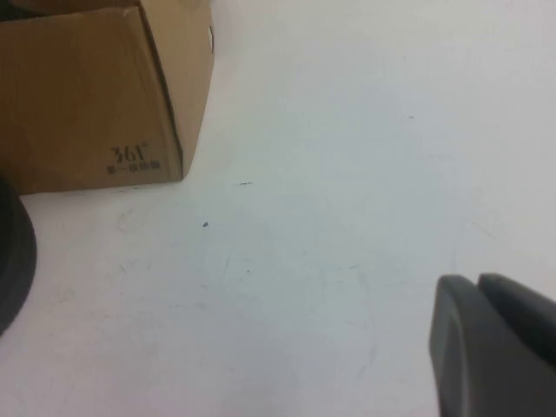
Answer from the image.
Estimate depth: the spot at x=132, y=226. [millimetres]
336 millimetres
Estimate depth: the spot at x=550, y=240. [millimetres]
312 millimetres
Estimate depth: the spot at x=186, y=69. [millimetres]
379 millimetres
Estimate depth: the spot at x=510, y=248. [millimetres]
308 millimetres
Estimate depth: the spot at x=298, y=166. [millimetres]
378 millimetres
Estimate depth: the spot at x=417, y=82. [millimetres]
463 millimetres
